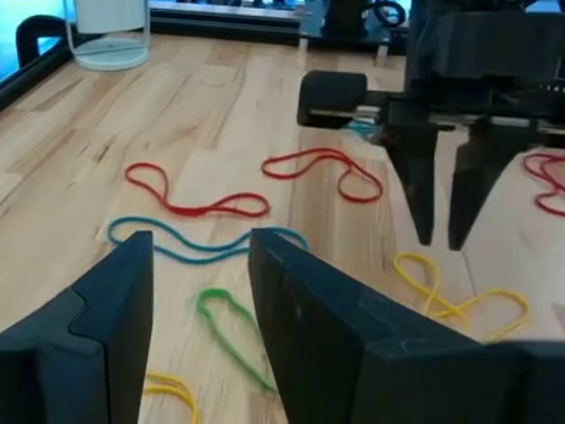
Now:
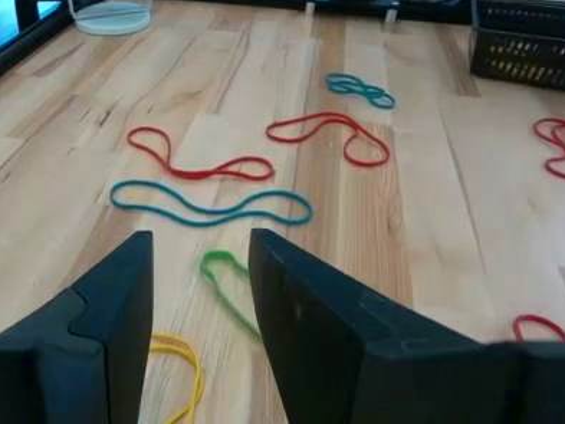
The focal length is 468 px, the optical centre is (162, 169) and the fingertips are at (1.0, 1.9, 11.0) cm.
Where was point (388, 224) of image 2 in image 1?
[383, 261]
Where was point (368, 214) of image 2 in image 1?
[363, 251]
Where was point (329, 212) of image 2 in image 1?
[324, 249]
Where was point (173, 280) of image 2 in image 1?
[170, 318]
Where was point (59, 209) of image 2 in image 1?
[58, 245]
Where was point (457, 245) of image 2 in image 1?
[451, 282]
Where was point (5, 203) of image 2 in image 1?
[4, 239]
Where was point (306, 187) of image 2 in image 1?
[301, 224]
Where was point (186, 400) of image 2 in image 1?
out of view
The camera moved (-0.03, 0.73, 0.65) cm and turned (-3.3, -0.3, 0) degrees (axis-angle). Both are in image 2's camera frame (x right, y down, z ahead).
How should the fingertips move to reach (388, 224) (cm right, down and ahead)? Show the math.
Match in image 1: (383, 261)
Lens distortion: small
With the camera's turn undone = (383, 261) rotated by (3.3, 0.3, 0) degrees = (384, 233)
Disparity in y = 233 - 224 = 9 px, too small to triangulate
Estimated depth ≈ 31.9 cm
Right of the camera ≈ 15.6 cm
Down from the camera ≈ 3.8 cm
Offset = (right, down, depth) - fingertips = (15.6, 3.8, 31.9) - (1.0, 1.9, 11.0) = (14.6, 1.9, 20.9) cm
Between the fingers? no
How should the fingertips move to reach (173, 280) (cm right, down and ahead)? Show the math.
Match in image 1: (170, 318)
Lens distortion: small
With the camera's turn undone = (170, 318) rotated by (3.3, 0.3, 0) degrees = (172, 289)
Disparity in y = 289 - 280 = 9 px, too small to triangulate
Estimated depth ≈ 28.3 cm
Right of the camera = (x - centre x) * depth / focal length = (173 - 162) * 28.3 / 468 = 0.7 cm
Down from the camera = (y - centre y) * depth / focal length = (280 - 169) * 28.3 / 468 = 6.7 cm
Offset = (right, down, depth) - fingertips = (0.7, 6.7, 28.3) - (1.0, 1.9, 11.0) = (-0.3, 4.8, 17.3) cm
Between the fingers? no
